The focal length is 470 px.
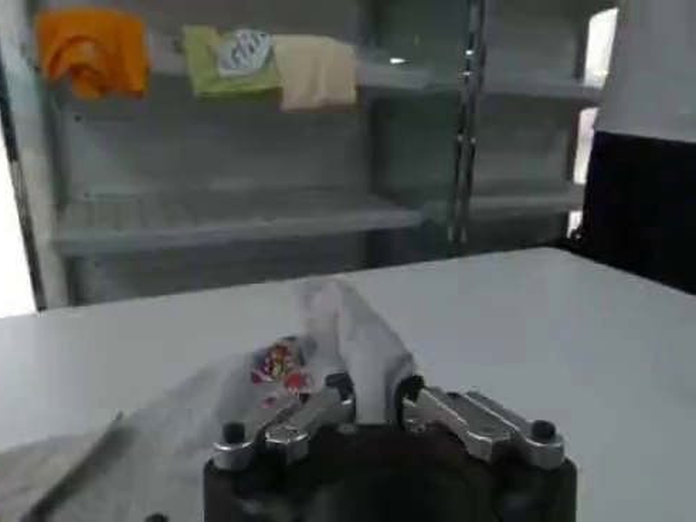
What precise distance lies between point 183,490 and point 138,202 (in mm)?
1126

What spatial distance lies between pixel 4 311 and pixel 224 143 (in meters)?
0.873

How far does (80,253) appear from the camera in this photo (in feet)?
3.160

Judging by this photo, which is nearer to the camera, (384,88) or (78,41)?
(78,41)

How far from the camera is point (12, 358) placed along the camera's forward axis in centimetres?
39.6

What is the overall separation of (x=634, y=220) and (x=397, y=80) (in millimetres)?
695

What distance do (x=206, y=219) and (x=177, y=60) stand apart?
35.7 centimetres

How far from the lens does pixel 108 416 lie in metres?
0.329

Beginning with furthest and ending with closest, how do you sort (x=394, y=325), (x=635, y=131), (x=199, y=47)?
(x=635, y=131) → (x=199, y=47) → (x=394, y=325)

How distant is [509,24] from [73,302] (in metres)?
1.742

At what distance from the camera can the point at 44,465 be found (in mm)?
259

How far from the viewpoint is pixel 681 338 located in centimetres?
48.5

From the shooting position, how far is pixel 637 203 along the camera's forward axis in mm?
1150

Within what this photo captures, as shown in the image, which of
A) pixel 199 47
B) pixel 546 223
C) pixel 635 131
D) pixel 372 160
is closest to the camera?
pixel 199 47

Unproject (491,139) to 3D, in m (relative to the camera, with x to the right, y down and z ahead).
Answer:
(0.554, -0.468, 1.815)

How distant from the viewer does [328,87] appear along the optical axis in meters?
1.092

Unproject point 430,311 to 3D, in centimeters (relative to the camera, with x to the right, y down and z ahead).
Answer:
(9.2, 5.6, 52.5)

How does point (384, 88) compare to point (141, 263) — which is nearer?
point (384, 88)

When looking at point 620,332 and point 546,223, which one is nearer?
point 620,332

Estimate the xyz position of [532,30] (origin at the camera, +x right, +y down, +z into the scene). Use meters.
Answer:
(0.702, -0.877, 1.784)

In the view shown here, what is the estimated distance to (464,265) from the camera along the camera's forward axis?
68.7 centimetres

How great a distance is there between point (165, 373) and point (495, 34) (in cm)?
176.1

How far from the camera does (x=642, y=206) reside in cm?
112.8
